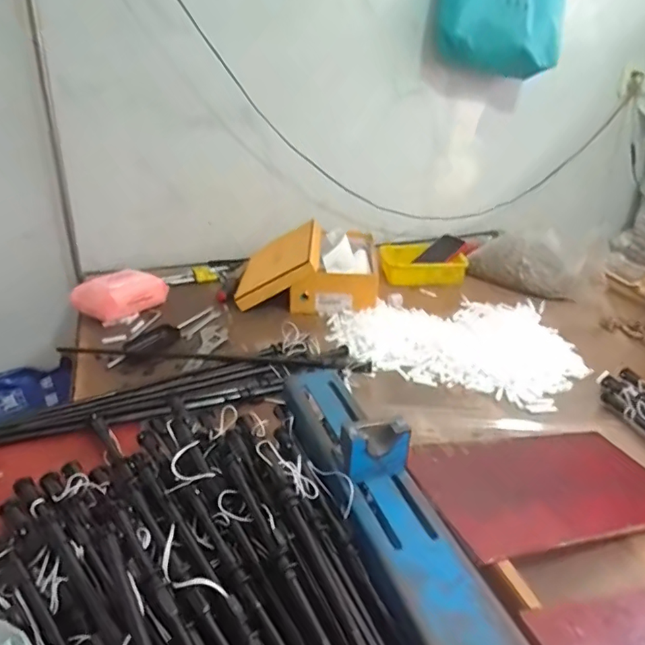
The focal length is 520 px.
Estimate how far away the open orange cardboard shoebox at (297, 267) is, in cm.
120.8
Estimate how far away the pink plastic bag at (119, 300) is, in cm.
107.0
